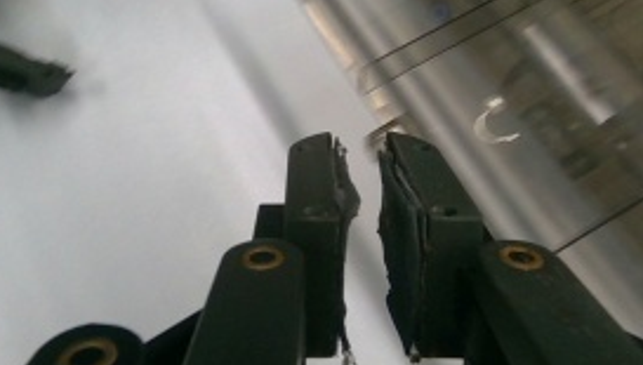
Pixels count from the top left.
Question: What depth does the camera see the point at (x=151, y=168) at? [millimetres]
Answer: About 235 mm from the camera.

Question: Please tell me the depth of the point at (x=549, y=8) as seen from the camera. [millimetres]
Answer: Depth: 172 mm.

Question: Tell me which of the point at (x=222, y=3) and the point at (x=552, y=208) is more distant from the lens.
Answer: The point at (x=222, y=3) is more distant.

Question: So how far away from us is the point at (x=297, y=57) in this picture? [millimetres]
Answer: Somewhere near 251 mm.

Question: Where along the depth axis is the point at (x=191, y=156), counting from the camera? [millimetres]
Answer: Roughly 237 mm from the viewpoint.

